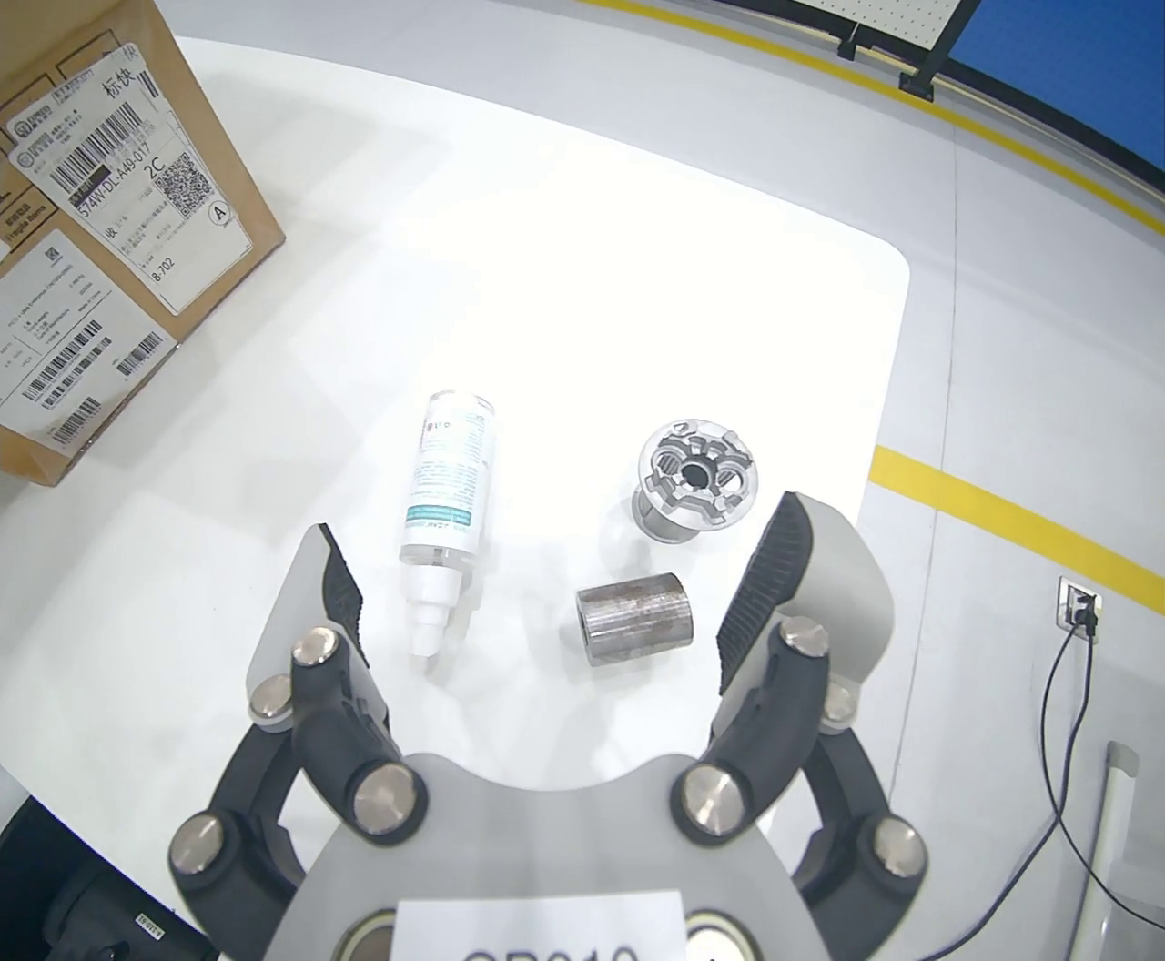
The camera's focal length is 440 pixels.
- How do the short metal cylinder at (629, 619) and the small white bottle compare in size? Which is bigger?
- the small white bottle
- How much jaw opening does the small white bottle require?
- I'd say 1.4 inches.
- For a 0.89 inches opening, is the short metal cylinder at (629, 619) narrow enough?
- no
